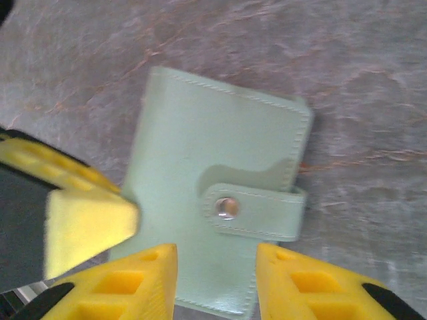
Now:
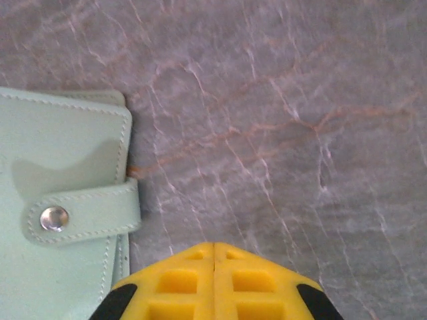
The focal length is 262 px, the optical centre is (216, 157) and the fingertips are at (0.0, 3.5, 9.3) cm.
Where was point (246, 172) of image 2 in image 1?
out of view
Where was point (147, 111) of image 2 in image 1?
[331, 112]
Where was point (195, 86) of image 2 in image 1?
[399, 96]
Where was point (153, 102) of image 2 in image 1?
[341, 104]
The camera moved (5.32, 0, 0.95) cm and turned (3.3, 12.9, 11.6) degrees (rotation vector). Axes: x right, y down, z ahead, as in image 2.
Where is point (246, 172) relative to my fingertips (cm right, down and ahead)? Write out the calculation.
In image 1: out of view, so can't triangulate
Depth by eye ≈ 10.8 cm
Right of the camera = (x − centre x) × depth ÷ focal length = (246 − 216) × 10.8 ÷ 262 = 1.2 cm
Down from the camera = (y − centre y) × depth ÷ focal length = (172 − 157) × 10.8 ÷ 262 = 0.6 cm
From the fingertips = (right, down, depth) − fingertips = (1.2, 0.6, 10.8) − (0.0, 3.5, 9.3) = (1.2, -2.9, 1.5) cm
Would the fingertips close on that exact spot? no
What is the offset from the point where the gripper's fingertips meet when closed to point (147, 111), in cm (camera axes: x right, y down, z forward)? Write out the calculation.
In image 1: (331, 112)
Lens distortion: small
With the camera's turn undone = (331, 112) rotated by (-3.3, -12.9, -11.6) degrees = (257, 115)
Parallax in x = 257 − 147 = 110 px
Pixels from centre = 257 − 216 = 41 px
Depth = (focal length × move right − pixels from centre × move ahead) ÷ parallax = (262 × 5.32 − 41 × 0.95) ÷ 110 = (1393.84 − 38.95) ÷ 110 = 1354.89 ÷ 110 = 12.3 cm
Right of the camera = (x − centre x) × depth ÷ focal length = (147 − 216) × 12.3 ÷ 262 = -3.2 cm
Down from the camera = (y − centre y) × depth ÷ focal length = (111 − 157) × 12.3 ÷ 262 = -2.2 cm
From the fingertips = (right, down, depth) − fingertips = (-3.2, -2.2, 12.3) − (0.0, 3.5, 9.3) = (-3.2, -5.7, 3.0) cm
Would the fingertips close on that exact spot? no
